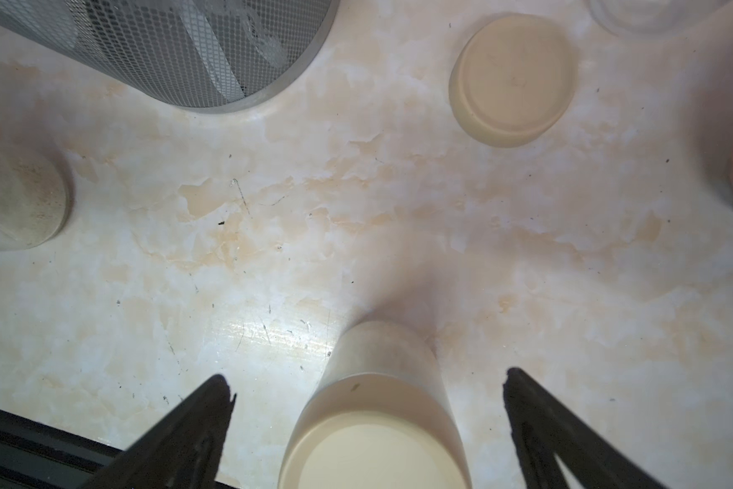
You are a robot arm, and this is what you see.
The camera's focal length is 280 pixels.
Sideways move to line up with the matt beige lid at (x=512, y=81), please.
Roughly 4.1 in right for the matt beige lid at (x=512, y=81).
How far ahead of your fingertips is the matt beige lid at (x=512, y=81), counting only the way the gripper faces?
6.6 in more.
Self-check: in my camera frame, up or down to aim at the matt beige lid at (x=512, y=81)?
Shift up.
